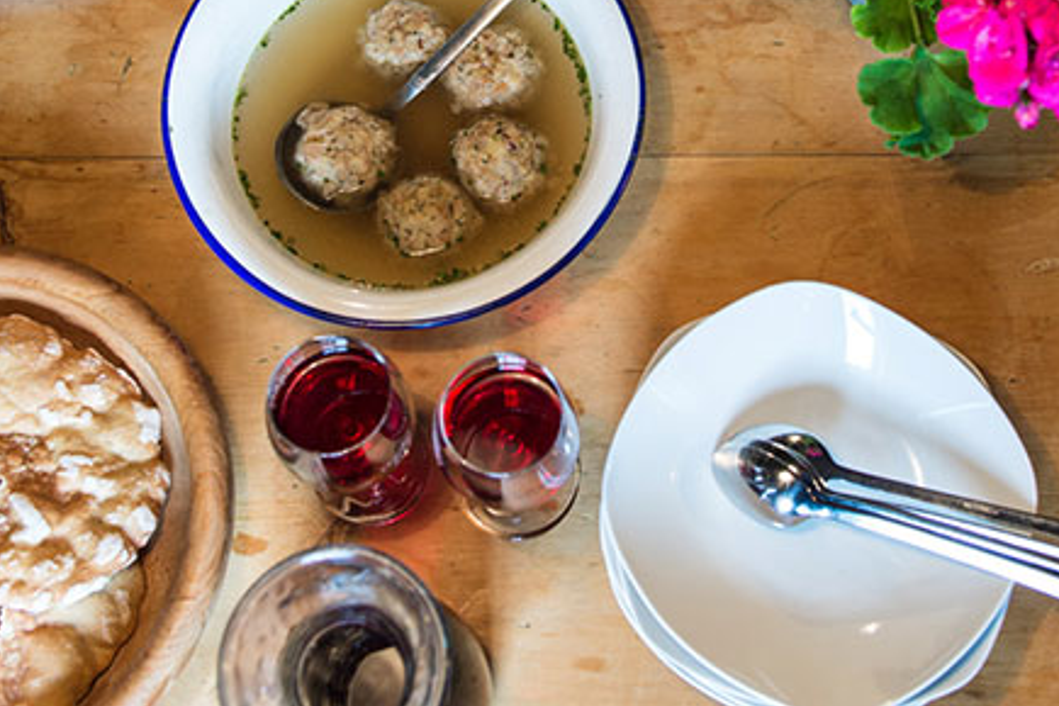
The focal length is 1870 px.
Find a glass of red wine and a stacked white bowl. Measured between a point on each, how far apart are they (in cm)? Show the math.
Glass of red wine: pixel (510, 444), depth ≈ 94.9 cm
Stacked white bowl: pixel (804, 575), depth ≈ 93.3 cm
Difference across the image ≈ 16.0 cm
Depth difference = 94.9 - 93.3 = 1.6 cm
Distance = √(difference across the image² + depth difference²) = √(16.0² + 1.6²) = 16.1 cm
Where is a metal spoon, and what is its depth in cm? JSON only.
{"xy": [960, 544], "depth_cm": 88.5}
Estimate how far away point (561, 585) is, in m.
0.962
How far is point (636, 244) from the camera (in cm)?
103.3
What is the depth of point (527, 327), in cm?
101.6
